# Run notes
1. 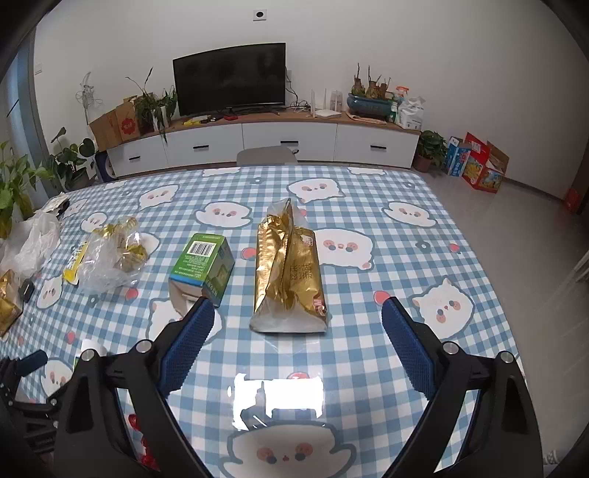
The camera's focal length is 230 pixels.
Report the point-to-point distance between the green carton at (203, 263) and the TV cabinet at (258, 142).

Straight line: 1231 millimeters.

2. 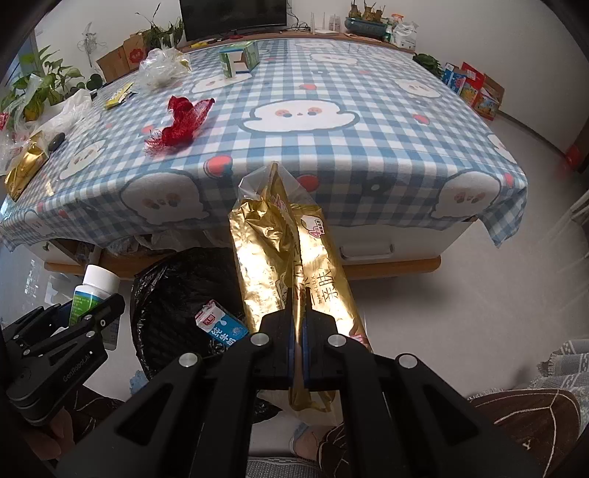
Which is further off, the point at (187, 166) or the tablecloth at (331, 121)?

Probably the tablecloth at (331, 121).

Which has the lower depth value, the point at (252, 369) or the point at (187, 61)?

I'd say the point at (252, 369).

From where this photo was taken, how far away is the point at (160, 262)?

Approximately 327 millimeters.

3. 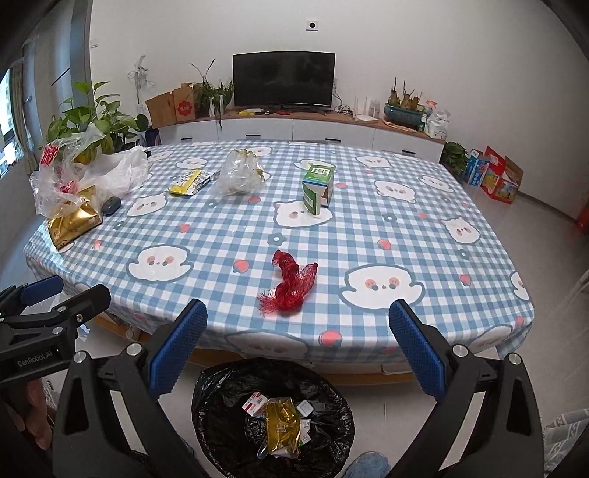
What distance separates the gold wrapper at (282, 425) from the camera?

It's roughly 407 millimeters from the lens.

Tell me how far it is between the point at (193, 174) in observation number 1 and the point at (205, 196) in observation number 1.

115 millimeters

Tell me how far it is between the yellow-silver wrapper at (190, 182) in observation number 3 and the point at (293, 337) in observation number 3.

Approximately 391 millimeters.

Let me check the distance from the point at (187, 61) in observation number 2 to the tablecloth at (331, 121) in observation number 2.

About 369 millimeters, straight-line.

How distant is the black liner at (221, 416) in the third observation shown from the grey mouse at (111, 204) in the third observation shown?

It's about 523 millimeters.

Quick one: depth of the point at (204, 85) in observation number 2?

Depth: 280 millimeters.

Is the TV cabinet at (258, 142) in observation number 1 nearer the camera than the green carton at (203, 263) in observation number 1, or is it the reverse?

The closer one is the green carton.

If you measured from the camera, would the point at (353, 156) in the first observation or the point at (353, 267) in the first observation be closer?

The point at (353, 267) in the first observation is closer to the camera.

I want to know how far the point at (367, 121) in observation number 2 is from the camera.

That's 217 millimeters.

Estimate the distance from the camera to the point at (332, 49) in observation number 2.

Approximately 407 millimeters.

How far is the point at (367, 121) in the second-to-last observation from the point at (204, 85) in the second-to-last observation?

roughly 264 millimeters

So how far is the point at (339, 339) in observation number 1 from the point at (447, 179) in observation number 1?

Just about 1859 millimeters.

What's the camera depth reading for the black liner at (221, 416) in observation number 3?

I'd estimate 343 millimeters.

